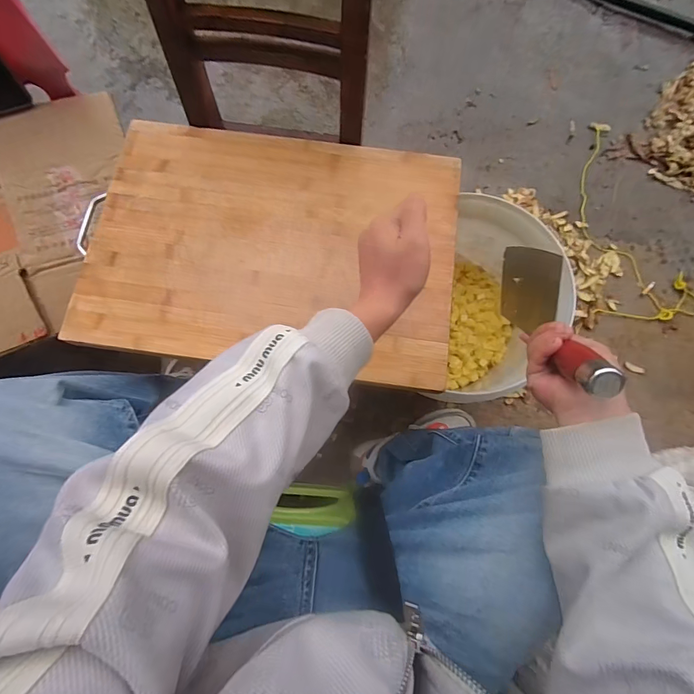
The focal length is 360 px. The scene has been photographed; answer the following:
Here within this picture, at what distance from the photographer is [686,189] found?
0.868m

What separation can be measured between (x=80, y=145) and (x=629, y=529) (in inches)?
32.97

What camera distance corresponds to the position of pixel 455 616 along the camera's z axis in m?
0.341

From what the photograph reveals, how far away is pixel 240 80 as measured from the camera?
3.109ft

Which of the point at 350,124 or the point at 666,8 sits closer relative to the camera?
the point at 350,124

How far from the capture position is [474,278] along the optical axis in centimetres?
72.8

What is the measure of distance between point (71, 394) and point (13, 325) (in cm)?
28.1

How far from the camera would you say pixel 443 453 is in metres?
0.462

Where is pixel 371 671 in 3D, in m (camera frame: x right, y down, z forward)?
(0.012, 0.161, 0.181)

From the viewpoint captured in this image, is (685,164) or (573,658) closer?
(573,658)

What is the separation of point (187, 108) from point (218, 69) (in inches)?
23.36

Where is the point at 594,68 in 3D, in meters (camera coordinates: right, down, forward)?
(0.664, -0.749, 0.950)

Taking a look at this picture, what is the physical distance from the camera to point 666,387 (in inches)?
31.71

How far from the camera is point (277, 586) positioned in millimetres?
348

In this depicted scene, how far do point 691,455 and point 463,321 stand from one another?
1.246ft

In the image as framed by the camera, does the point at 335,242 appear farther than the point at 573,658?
Yes

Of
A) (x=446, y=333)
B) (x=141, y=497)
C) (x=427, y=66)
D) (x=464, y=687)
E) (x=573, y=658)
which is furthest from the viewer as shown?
(x=427, y=66)

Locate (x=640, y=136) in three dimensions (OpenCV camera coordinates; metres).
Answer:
(0.746, -0.536, 0.903)

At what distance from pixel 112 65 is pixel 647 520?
1.411 meters

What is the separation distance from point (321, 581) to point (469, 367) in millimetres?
489

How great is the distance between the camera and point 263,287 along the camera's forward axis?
47.4 centimetres

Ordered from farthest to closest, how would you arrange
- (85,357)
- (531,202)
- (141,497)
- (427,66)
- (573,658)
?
(427,66) > (531,202) > (85,357) > (573,658) > (141,497)

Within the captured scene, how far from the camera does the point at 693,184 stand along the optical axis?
2.852ft
